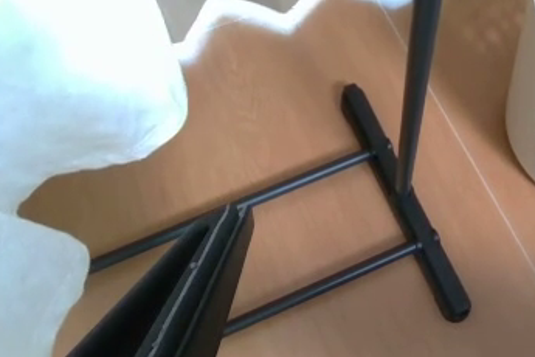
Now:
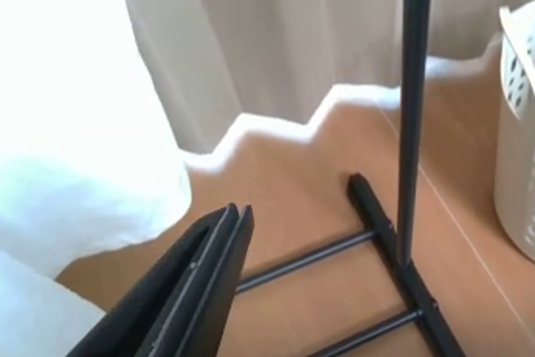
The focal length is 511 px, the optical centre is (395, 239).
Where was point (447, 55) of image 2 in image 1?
out of view
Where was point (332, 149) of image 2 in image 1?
[322, 50]
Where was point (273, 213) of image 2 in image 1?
[258, 127]
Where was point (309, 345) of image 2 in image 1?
[299, 277]
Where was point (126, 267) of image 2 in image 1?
[95, 186]
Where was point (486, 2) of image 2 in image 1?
out of view
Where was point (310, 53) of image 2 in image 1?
out of view
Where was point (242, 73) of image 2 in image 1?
out of view
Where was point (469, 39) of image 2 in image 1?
out of view
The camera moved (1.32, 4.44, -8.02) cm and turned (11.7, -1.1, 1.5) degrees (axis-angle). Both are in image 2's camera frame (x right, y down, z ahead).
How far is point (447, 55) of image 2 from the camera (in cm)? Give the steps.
In image 1: out of view, so can't triangulate
Depth ≈ 110.1 cm
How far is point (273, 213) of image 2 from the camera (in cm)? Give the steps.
In image 1: (258, 127)
Lens distortion: small
With the camera's turn undone = (258, 127) rotated by (-11.7, 1.1, -1.5) degrees = (270, 237)
Shift in y = 237 − 213 = 24 px
Pixels from centre = 237 − 239 = -2 px
Depth = (focal length × move down − pixels from centre × move ahead) ÷ shift = (511 × 4.44 − (-2) × (-8.02)) ÷ 24 = (2268.84 − 16.04) ÷ 24 = 2252.8 ÷ 24 = 93.9 cm
